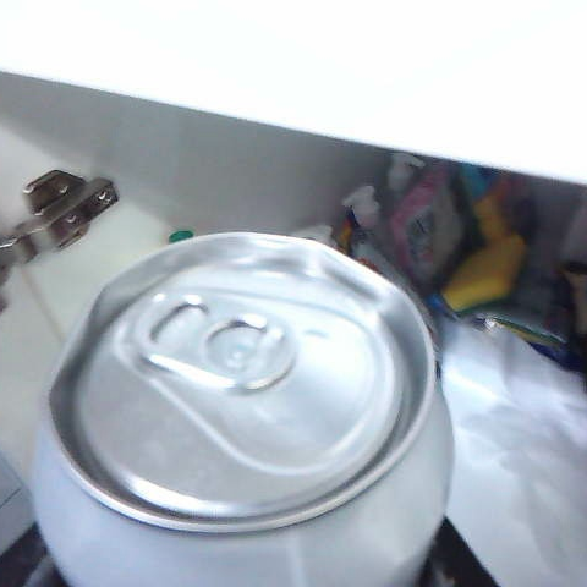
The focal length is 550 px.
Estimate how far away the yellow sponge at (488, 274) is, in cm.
63.7
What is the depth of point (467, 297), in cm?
61.8
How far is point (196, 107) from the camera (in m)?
0.15
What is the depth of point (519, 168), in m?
0.11
